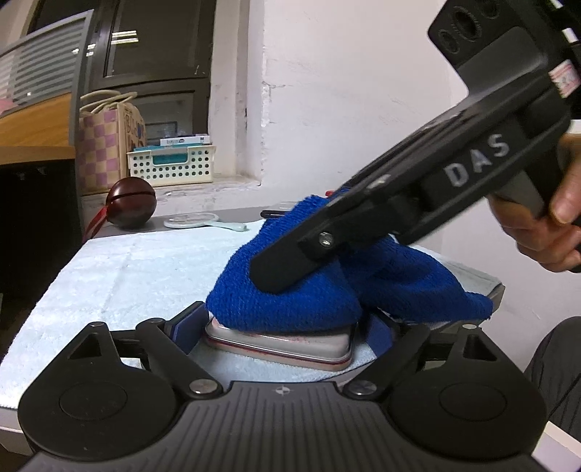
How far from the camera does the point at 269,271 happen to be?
112 mm

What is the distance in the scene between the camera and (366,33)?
53.7cm

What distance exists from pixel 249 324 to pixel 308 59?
62.3cm

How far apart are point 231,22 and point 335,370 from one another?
5.263ft

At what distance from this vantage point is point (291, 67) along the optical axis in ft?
1.728

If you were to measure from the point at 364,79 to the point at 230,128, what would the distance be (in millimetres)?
846

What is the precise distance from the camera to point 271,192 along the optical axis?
595mm

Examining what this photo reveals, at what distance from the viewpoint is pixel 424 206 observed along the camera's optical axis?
66 millimetres

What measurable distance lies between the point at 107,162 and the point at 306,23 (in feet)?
1.876

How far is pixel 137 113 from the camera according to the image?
60.7 centimetres

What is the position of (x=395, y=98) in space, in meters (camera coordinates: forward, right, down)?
(0.608, 0.287, -0.381)

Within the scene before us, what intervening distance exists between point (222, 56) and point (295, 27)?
2.856ft

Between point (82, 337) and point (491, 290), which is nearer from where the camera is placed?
point (82, 337)

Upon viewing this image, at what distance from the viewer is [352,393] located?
5.9cm

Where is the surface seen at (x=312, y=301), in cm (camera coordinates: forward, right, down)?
(11.2, 1.0, 2.5)

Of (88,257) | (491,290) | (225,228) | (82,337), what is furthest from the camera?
(225,228)

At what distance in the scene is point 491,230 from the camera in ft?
1.982

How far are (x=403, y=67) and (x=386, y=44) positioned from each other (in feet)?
0.264

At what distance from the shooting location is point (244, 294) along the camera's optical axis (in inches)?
4.71

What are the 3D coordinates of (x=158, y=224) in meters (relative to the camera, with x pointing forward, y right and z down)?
(0.403, -0.208, -0.029)

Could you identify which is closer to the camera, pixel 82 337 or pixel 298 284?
pixel 82 337

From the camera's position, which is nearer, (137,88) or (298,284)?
(298,284)

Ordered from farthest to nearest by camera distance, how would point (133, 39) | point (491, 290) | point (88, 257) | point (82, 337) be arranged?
1. point (133, 39)
2. point (88, 257)
3. point (491, 290)
4. point (82, 337)
